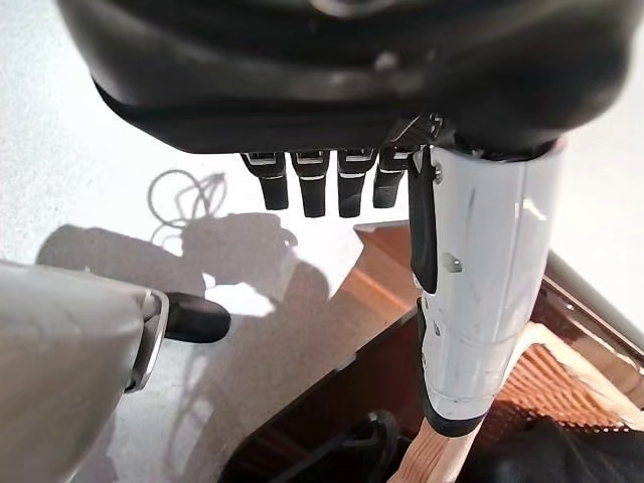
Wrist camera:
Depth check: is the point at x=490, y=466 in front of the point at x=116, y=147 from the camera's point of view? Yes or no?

Yes

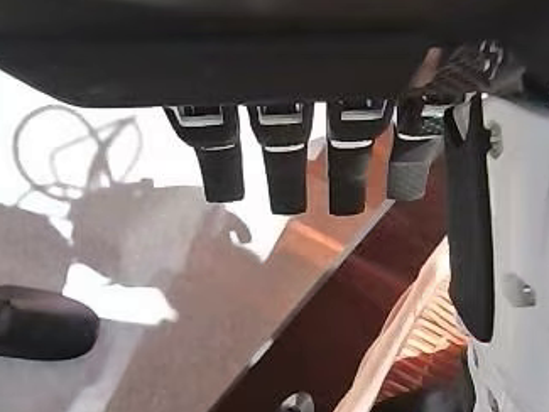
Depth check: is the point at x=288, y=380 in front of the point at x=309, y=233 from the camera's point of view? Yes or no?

Yes

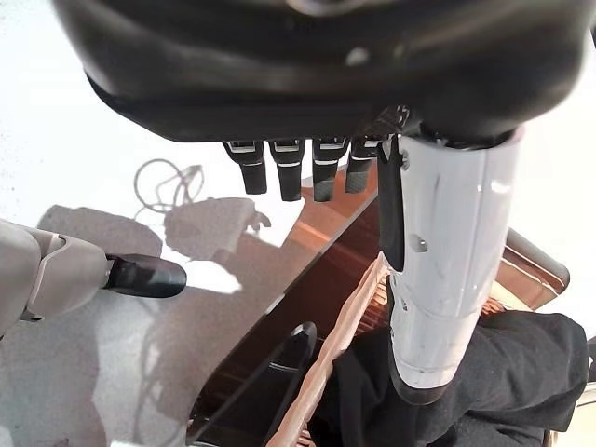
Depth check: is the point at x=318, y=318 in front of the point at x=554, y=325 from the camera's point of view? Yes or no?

No

